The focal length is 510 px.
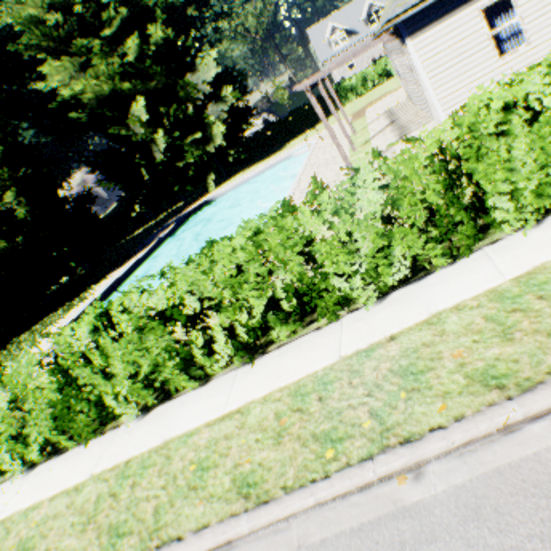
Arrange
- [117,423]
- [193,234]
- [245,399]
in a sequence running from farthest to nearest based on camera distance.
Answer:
[193,234] → [117,423] → [245,399]

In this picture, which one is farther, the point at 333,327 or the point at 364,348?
the point at 333,327

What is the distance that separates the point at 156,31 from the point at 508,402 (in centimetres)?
3978

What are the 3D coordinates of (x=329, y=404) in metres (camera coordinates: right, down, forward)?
(0.63, 1.43, 5.64)

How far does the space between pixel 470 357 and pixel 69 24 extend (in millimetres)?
39113

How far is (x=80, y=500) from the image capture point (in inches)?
283

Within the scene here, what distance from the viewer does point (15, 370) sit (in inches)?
335

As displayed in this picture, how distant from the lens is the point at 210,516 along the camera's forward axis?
5.19 m

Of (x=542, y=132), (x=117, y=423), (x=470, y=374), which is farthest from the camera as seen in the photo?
(x=117, y=423)

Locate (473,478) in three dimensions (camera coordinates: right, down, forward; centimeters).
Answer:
(155, 158, 378)

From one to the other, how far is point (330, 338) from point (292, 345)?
760mm

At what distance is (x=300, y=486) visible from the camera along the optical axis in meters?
4.76

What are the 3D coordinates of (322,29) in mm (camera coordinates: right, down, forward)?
(6382, -31034, 64685)

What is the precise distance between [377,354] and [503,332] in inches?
61.6

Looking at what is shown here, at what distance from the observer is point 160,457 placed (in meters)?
6.92

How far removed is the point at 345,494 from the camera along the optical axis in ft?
14.7

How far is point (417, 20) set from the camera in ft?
45.4

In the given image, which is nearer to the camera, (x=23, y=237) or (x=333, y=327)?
(x=333, y=327)

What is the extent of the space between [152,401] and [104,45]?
116ft

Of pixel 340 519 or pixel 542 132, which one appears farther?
pixel 542 132

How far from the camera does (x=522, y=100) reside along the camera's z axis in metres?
6.29

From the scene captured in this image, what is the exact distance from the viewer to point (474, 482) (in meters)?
3.73

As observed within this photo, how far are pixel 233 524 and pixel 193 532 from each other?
0.51m
